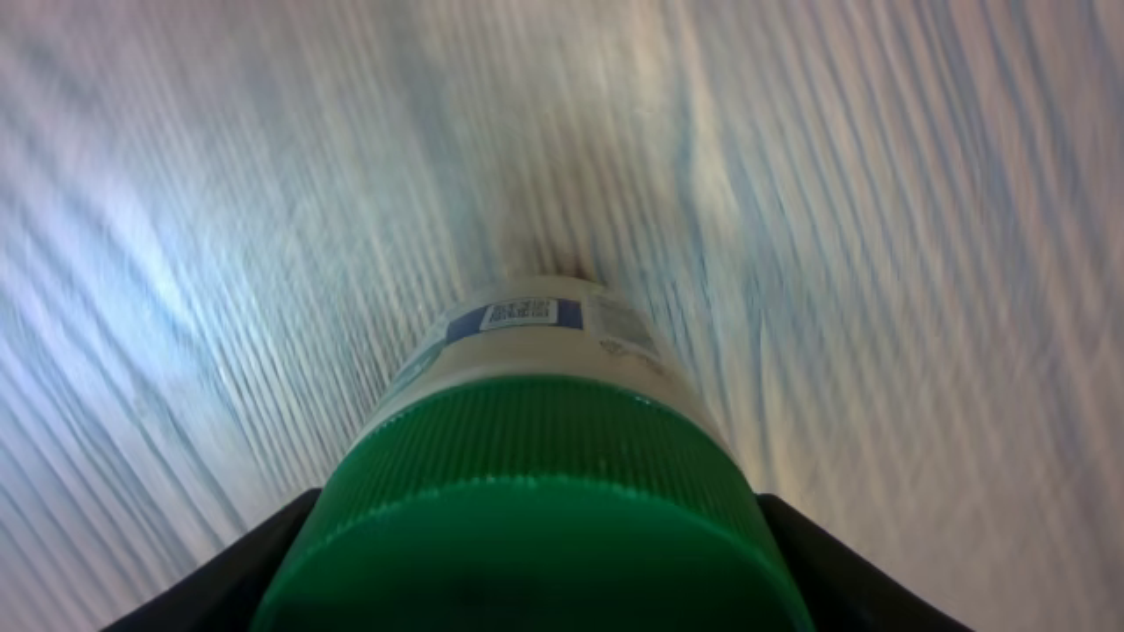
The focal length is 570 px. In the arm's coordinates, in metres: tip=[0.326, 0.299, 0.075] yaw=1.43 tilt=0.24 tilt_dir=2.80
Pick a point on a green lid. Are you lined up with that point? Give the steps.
Green lid: at (536, 508)
Going straight down, the gripper lands at: (545, 375)
Error right in the picture ~ -0.003 m
Error up in the picture ~ 0.020 m, ignoring height (the point only appears below the landing spot because of the viewpoint)
Picture right, in the arm's axes = (cos(yaw), sin(yaw)) = (cos(1.43), sin(1.43)) = (0.140, 0.990)
Picture up, in the arm's axes = (-sin(yaw), cos(yaw)) = (-0.990, 0.140)
Move = error right * picture right + error up * picture up = -0.003 * (0.140, 0.990) + 0.020 * (-0.990, 0.140) = (-0.020, 0.000) m
Target = tip + move = (0.326, 0.299) + (-0.020, 0.000) = (0.306, 0.299) m
Distance to move = sqrt((-0.020)**2 + 0.000**2) = 0.02000 m
Lined up (within 0.02 m)? 0.02000 >= 0.02, so no
